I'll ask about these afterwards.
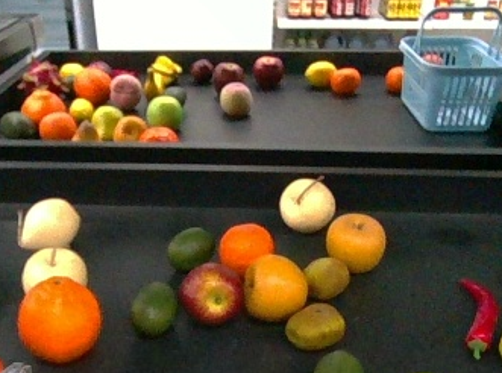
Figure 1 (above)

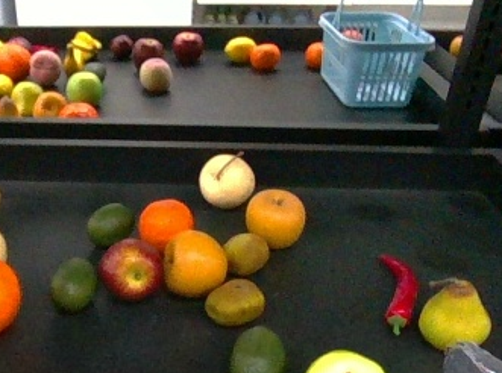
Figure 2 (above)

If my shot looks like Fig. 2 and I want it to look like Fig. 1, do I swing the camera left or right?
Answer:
left
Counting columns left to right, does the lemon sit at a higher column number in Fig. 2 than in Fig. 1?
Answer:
no
